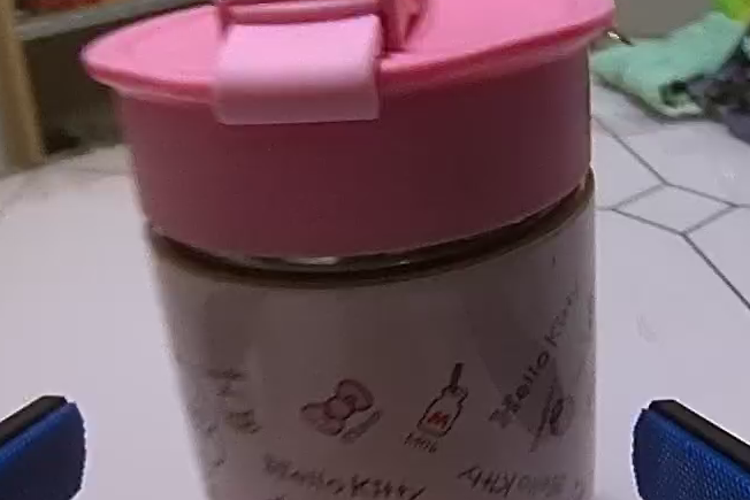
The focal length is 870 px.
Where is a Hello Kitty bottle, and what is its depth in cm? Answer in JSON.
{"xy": [364, 140], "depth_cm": 10.9}
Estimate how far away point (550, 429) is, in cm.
13.7
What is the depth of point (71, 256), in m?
0.405
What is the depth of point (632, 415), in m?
0.245
